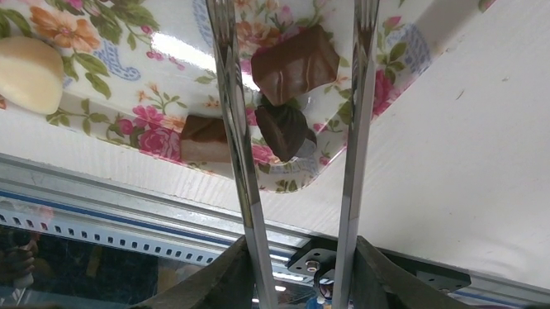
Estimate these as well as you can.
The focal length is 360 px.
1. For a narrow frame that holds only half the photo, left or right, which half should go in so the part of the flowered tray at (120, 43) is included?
left
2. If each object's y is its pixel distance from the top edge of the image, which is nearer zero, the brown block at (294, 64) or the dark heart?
the brown block
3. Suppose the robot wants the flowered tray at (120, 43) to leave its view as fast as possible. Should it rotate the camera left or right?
right
